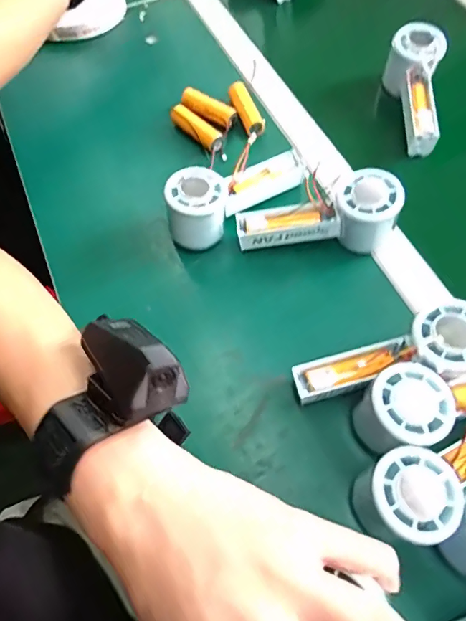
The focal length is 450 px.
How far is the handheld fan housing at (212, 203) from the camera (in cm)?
44.5
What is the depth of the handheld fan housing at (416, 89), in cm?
51.1
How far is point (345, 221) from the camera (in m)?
0.397
